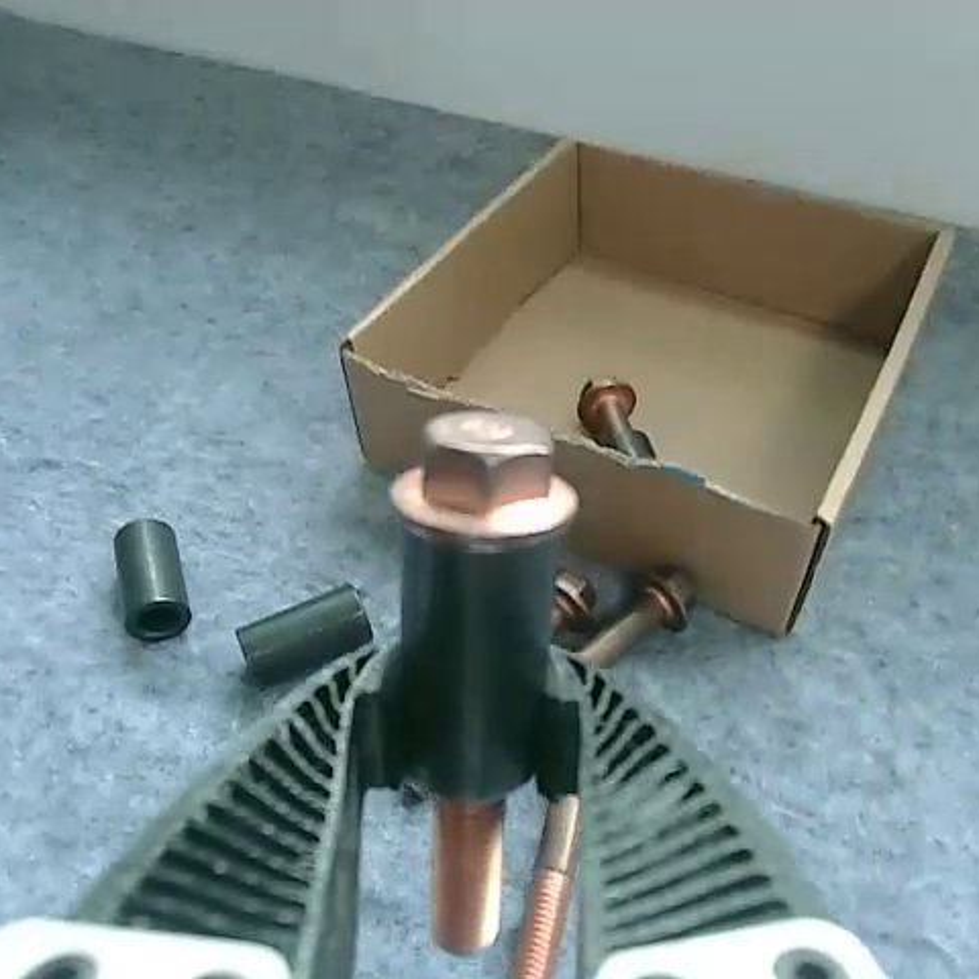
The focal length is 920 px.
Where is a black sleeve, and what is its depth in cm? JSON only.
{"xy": [468, 641], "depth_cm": 10.3}
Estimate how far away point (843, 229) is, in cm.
33.4
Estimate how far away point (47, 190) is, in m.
0.45
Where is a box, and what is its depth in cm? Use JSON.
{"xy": [706, 539], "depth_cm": 25.2}
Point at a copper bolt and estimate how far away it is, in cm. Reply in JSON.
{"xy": [484, 482], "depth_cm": 9.6}
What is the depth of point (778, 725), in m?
0.25
